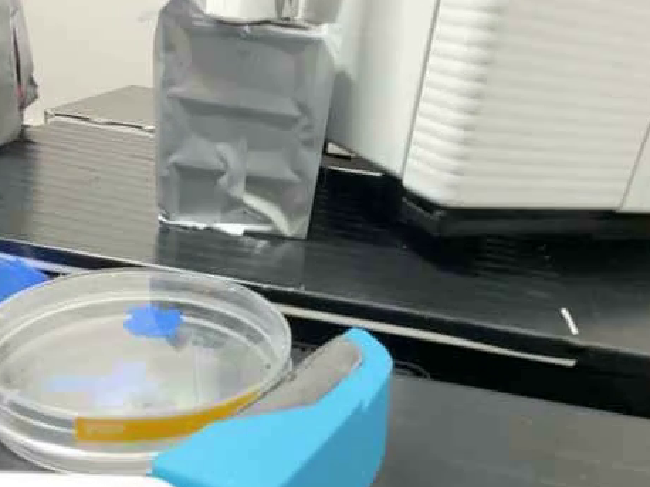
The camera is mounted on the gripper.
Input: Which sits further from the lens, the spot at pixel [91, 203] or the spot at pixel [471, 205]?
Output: spot at pixel [91, 203]
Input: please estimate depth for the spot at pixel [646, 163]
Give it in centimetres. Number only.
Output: 35.8
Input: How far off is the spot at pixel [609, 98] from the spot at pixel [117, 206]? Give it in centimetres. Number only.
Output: 28.4
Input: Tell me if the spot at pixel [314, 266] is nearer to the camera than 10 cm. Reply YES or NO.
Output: NO
